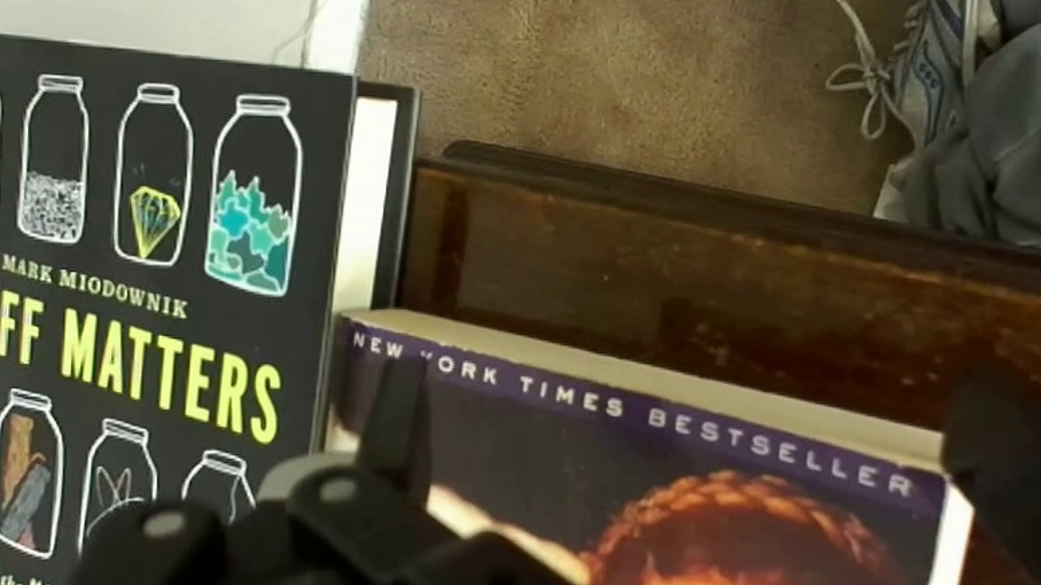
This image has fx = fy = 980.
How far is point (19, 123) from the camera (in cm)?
26.2
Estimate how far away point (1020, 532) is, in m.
0.138
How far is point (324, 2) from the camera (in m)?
1.185
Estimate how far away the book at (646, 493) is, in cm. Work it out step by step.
Physical size ≈ 13.1 cm
Edges: (331, 421), (961, 565)
Size in the image = √((961 − 331)² + (565 − 421)²) = 646 px
Depth = focal length × physical size ÷ size in the image = 980 × 13.1 ÷ 646 = 19.9 cm
